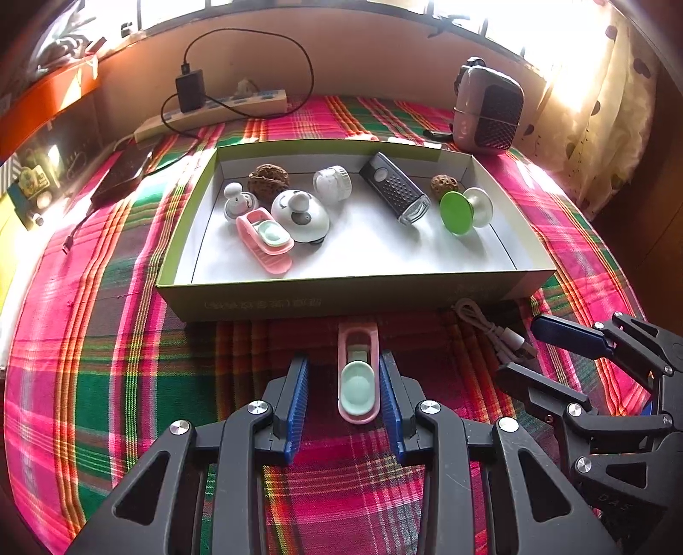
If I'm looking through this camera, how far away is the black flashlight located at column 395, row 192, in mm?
Around 182 mm.
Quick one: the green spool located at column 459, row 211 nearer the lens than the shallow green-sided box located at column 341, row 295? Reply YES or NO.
NO.
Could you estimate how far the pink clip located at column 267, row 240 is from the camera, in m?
Around 0.140 m.
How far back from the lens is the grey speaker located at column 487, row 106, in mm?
Around 235 mm.
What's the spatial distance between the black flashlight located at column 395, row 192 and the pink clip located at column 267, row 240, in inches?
Around 4.0 in.
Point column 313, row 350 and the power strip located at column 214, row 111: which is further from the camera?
The power strip located at column 214, row 111.
